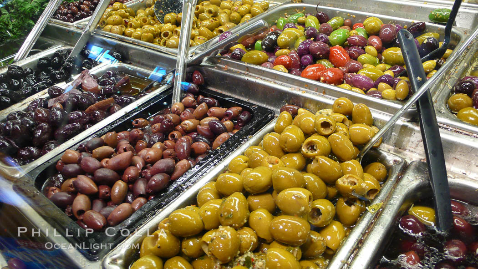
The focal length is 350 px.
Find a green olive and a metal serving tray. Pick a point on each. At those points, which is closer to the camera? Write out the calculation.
Green olive: at (289, 230), depth ≈ 24.9 cm
Metal serving tray: at (162, 198), depth ≈ 32.7 cm
Depths: 24.9 < 32.7
Closer to the camera: green olive
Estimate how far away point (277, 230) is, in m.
0.253
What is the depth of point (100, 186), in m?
0.346
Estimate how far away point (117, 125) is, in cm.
43.2
